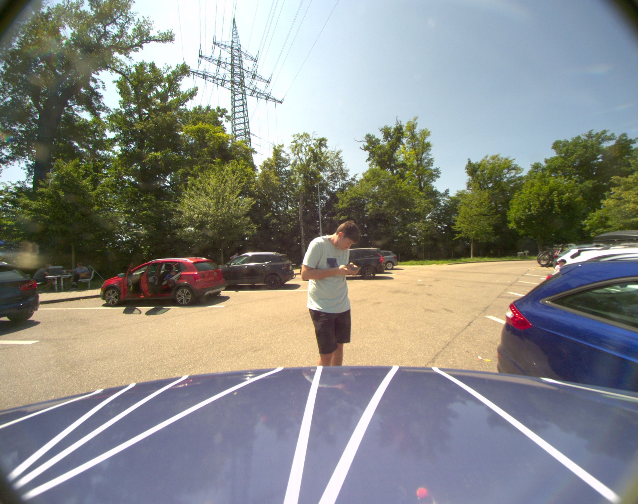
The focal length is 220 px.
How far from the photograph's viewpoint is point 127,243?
19950mm

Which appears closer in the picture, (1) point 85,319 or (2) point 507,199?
(1) point 85,319

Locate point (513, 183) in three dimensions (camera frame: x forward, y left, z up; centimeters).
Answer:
(4258, -3674, 1354)

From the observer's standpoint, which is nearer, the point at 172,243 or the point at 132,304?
the point at 132,304

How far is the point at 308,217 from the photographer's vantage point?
90.5 ft

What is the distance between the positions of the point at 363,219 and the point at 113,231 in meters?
22.6

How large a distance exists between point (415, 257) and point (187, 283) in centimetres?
3235

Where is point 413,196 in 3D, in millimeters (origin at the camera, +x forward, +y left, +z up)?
(29995, -12502, 7788)

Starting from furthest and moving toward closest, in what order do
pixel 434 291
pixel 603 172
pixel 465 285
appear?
pixel 603 172 > pixel 465 285 > pixel 434 291

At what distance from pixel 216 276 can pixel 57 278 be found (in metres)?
8.41

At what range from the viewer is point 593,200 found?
146 ft

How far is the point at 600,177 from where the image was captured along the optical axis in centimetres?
4375

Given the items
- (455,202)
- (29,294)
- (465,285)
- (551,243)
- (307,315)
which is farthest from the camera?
(551,243)

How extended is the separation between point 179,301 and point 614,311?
8.17 m

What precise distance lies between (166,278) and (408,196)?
94.7 ft

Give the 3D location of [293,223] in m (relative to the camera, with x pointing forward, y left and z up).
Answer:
(24.98, 2.98, 3.41)

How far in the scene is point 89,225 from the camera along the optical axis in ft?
39.7

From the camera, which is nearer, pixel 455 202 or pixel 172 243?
pixel 172 243

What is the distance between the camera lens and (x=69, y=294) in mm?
9721

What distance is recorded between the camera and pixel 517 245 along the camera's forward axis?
123ft

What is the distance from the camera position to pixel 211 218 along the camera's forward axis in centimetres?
1550

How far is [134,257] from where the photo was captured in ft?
62.7

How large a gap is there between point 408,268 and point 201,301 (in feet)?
51.8
